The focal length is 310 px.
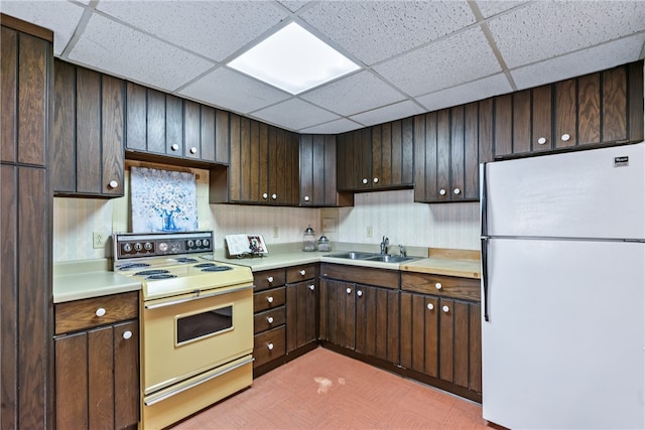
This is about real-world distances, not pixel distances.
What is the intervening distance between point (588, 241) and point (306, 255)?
2178mm

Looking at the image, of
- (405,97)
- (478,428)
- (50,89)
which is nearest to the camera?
(50,89)

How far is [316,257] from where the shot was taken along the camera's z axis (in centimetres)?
297

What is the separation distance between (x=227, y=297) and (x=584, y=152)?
226cm

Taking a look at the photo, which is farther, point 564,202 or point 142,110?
point 142,110

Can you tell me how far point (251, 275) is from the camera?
7.50 ft

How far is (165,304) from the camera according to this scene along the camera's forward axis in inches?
71.2

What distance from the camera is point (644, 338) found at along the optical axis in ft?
4.74

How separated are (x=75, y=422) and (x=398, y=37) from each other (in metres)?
2.56

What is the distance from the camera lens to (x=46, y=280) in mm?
1503

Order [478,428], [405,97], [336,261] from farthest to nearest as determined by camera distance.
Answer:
1. [336,261]
2. [405,97]
3. [478,428]

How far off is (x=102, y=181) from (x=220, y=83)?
3.25ft

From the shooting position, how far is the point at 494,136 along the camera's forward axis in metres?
2.31

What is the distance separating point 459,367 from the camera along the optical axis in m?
2.16

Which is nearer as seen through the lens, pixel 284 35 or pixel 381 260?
pixel 284 35

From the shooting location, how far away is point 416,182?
107 inches

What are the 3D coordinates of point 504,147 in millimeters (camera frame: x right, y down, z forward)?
(1333, -495, 2266)

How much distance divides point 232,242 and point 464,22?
238cm

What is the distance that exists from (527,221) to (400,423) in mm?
1441

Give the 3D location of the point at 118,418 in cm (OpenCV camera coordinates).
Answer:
(-114, 113, 172)

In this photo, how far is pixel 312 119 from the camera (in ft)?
9.27

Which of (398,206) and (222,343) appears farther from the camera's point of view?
(398,206)

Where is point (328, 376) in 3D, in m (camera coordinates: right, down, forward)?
(0.04, 1.30, 2.48)
